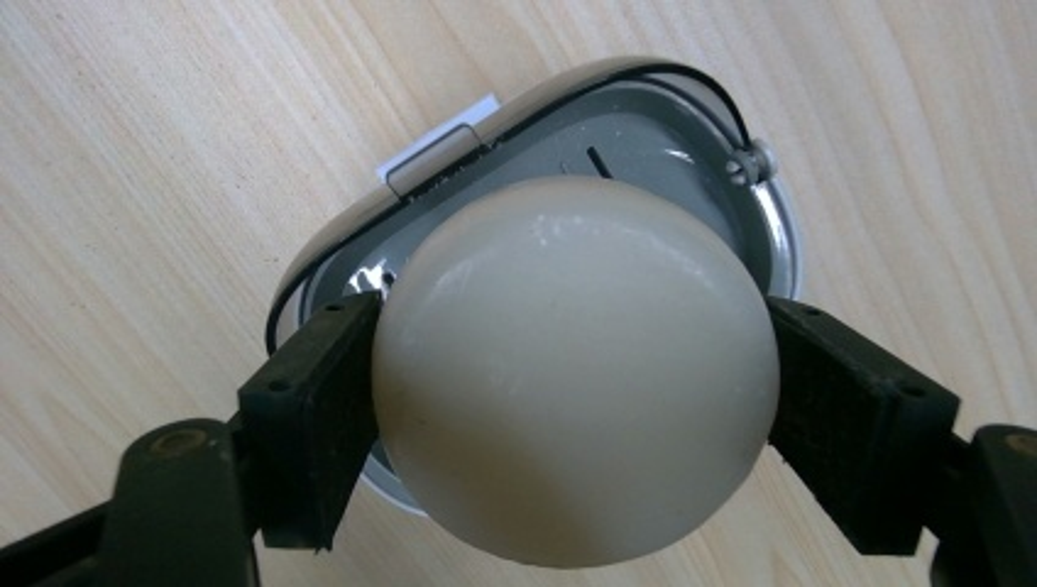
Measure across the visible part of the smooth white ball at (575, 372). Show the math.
Real size ≈ 6.3 cm
Edge pixels: (375, 372), (776, 372)
Size in the image = 776 - 375 = 401 px
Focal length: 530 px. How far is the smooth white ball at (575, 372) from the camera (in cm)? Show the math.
Distance from the camera = focal length × real size / size in the image = 530 × 6.3 / 401 = 8.3 cm
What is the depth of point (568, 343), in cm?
7.6
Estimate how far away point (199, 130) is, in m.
0.162
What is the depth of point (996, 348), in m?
0.191
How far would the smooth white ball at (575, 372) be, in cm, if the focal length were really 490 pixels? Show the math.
Distance from the camera = focal length × real size / size in the image = 490 × 6.3 / 401 = 7.7 cm
